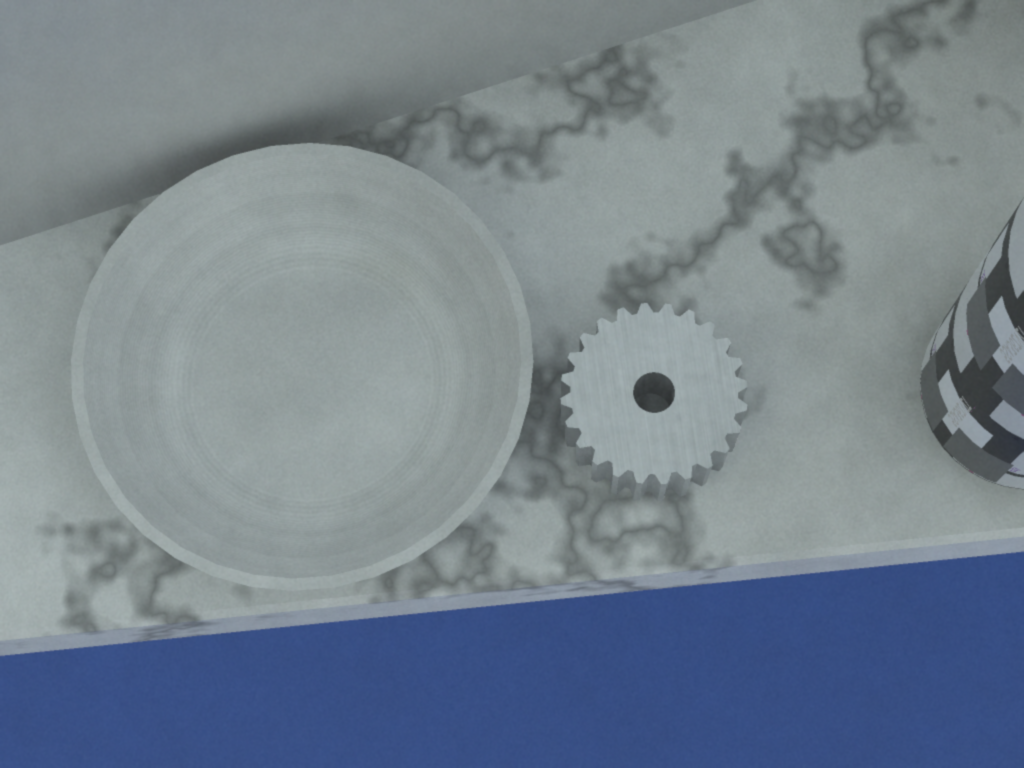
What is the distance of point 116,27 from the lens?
446 mm

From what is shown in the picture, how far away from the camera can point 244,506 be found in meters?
0.513

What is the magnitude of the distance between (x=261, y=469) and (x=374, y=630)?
0.878 meters

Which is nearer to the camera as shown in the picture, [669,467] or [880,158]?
[669,467]

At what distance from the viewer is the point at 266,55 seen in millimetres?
484

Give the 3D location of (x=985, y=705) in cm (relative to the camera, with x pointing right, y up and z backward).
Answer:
(32.0, -21.7, -136.0)

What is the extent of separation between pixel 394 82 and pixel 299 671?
90.4cm

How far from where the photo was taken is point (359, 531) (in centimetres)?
50.6

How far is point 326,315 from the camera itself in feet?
1.731

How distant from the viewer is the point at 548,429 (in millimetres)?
523

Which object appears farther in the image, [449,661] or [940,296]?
[449,661]

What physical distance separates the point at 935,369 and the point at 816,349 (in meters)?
0.039

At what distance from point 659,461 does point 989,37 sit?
0.509 feet

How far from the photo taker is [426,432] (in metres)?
0.518

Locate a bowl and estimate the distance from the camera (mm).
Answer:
(301, 366), 524 mm

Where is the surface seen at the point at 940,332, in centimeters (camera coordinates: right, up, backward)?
(10.6, 1.3, -49.8)

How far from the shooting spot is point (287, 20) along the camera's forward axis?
470 millimetres

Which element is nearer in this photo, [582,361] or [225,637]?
[582,361]
